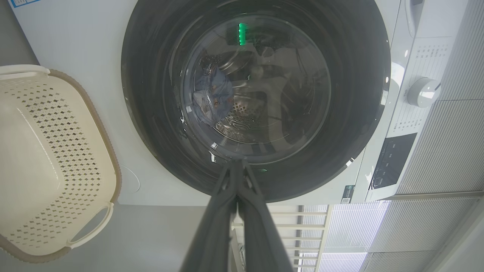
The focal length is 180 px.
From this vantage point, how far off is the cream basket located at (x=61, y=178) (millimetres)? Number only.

417

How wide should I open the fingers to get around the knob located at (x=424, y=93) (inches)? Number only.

2.1

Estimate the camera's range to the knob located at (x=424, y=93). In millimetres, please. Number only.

337

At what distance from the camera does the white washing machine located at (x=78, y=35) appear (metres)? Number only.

0.330

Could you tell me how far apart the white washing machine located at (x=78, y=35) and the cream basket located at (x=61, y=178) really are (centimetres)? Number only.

32.3

